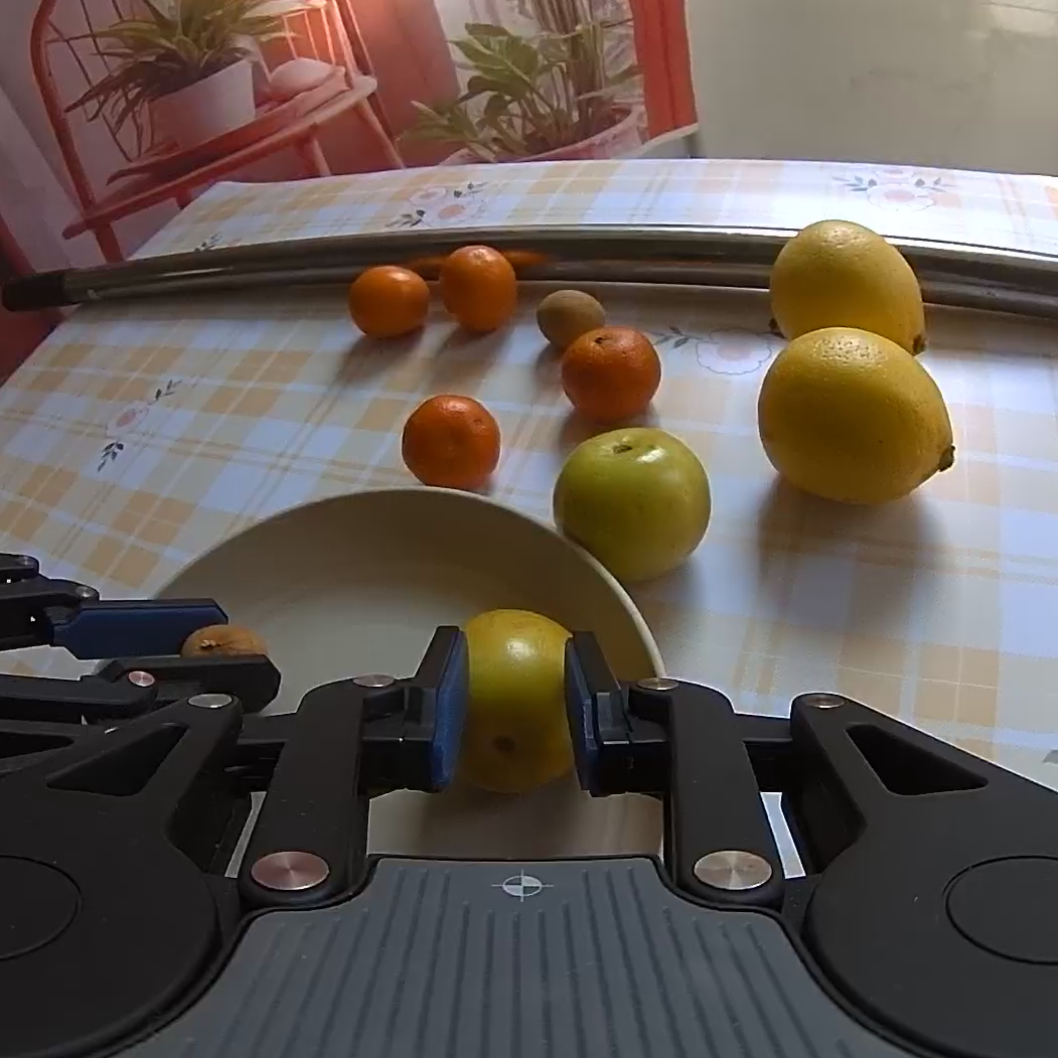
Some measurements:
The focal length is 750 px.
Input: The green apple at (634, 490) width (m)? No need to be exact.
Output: 0.05
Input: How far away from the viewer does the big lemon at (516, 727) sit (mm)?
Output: 146
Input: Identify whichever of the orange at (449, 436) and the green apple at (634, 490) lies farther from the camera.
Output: orange
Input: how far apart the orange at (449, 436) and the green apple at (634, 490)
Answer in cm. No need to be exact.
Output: 8
